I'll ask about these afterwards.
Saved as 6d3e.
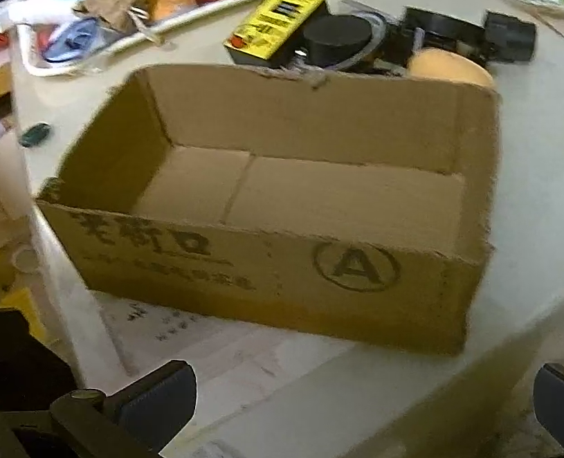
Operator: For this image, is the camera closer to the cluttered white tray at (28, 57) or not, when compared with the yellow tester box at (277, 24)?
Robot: No
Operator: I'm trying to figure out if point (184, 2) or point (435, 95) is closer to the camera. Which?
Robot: Point (435, 95)
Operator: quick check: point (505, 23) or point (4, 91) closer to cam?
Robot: Point (505, 23)
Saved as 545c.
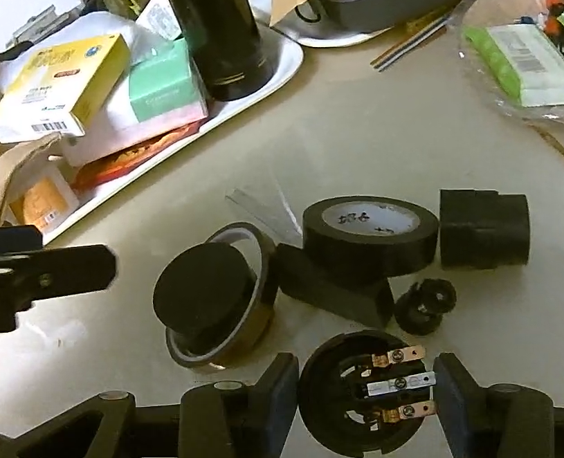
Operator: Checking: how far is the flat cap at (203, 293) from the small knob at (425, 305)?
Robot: 11.4cm
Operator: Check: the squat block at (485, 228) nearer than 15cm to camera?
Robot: No
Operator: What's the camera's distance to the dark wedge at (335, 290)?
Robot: 26.3cm
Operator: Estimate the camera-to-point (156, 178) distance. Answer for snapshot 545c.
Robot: 43.1cm
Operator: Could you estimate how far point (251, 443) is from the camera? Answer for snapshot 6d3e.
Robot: 23.8cm
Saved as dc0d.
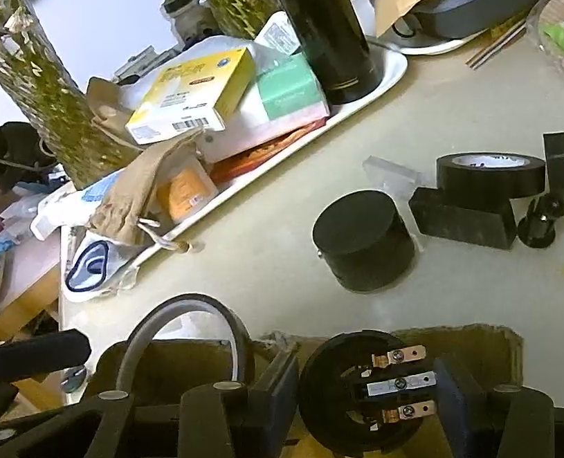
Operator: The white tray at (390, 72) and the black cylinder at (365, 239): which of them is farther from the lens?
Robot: The white tray
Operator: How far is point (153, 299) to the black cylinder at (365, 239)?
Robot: 22.4cm
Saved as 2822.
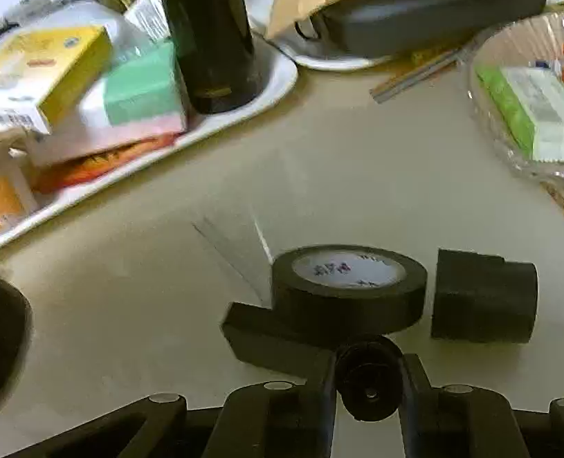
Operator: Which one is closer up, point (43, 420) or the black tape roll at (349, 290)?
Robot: The black tape roll at (349, 290)
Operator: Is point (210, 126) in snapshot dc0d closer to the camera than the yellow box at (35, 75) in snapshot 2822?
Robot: No
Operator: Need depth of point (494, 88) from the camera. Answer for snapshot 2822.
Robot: 33.0cm
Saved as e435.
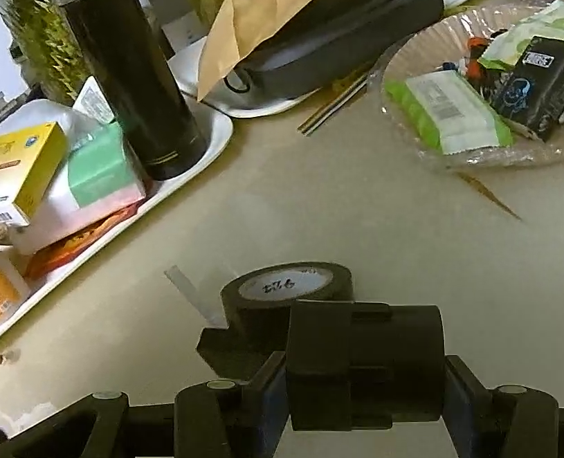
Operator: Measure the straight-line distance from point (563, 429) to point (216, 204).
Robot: 37.3cm
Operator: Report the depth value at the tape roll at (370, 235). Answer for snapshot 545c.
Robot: 25.5cm
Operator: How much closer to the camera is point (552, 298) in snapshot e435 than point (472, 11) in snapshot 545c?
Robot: 14.2cm
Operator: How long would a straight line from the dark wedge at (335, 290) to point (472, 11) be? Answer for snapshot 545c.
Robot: 28.8cm
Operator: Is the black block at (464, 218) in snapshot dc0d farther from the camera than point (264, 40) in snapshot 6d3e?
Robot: No
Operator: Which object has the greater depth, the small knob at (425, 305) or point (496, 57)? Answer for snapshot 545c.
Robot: Point (496, 57)
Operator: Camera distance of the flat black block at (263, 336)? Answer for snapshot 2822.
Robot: 23.2cm
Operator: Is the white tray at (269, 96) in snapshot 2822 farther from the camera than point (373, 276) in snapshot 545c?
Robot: Yes
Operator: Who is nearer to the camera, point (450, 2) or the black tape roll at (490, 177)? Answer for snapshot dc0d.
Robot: The black tape roll at (490, 177)
